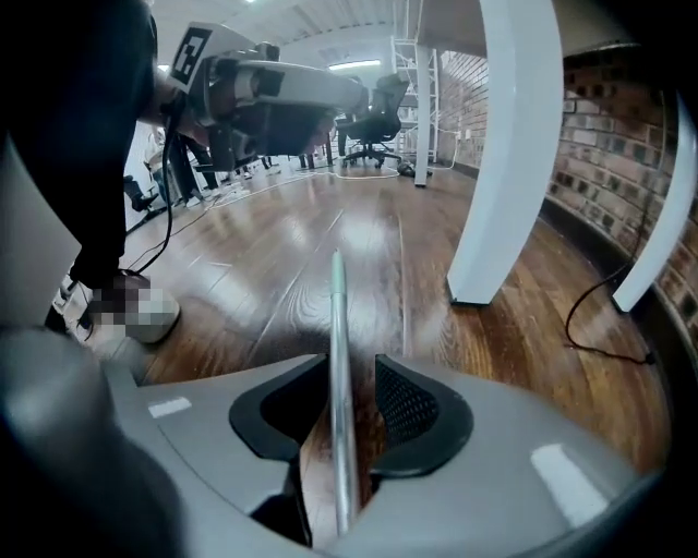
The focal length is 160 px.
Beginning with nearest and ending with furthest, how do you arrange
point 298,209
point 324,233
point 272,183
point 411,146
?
1. point 324,233
2. point 298,209
3. point 272,183
4. point 411,146

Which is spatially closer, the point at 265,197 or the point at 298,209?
the point at 298,209

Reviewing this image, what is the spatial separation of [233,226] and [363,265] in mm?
509

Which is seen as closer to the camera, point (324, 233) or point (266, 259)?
point (266, 259)

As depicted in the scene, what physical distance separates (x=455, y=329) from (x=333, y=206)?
1.633 feet

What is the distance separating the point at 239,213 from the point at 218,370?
0.688 m

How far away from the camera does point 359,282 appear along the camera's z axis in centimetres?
23.8

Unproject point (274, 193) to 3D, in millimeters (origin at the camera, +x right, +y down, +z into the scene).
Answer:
(-427, -454, 808)

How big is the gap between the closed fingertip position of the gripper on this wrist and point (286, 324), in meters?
0.112

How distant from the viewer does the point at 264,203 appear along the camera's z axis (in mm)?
672

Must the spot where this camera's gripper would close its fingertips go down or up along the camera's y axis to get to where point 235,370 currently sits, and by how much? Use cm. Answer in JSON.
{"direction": "down", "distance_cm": 5.2}

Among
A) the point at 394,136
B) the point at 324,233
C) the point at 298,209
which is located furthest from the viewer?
the point at 394,136

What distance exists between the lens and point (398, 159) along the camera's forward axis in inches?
61.80

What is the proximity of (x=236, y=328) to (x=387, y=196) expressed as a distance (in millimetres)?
614

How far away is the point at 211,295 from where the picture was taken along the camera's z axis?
237 mm

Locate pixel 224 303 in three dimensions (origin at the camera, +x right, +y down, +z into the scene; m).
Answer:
(-0.203, 0.045, 0.222)

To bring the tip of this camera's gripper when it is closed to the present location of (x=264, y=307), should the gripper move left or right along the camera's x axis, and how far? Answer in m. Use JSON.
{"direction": "left", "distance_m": 0.115}

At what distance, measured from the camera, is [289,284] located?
0.245 meters

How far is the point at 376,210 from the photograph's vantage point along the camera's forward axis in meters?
0.465

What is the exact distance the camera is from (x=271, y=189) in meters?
0.938

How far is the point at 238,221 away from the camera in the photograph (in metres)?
0.521

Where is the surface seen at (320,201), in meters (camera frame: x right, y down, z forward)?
(-0.119, -0.283, 0.589)

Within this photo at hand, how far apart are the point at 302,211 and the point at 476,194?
48.9 cm

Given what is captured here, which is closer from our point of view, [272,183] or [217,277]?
[217,277]

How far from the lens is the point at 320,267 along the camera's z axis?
0.273 metres

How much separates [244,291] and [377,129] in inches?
73.18

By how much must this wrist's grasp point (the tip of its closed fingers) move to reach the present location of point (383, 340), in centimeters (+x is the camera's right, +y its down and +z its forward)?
(4.1, 1.7, 6.1)
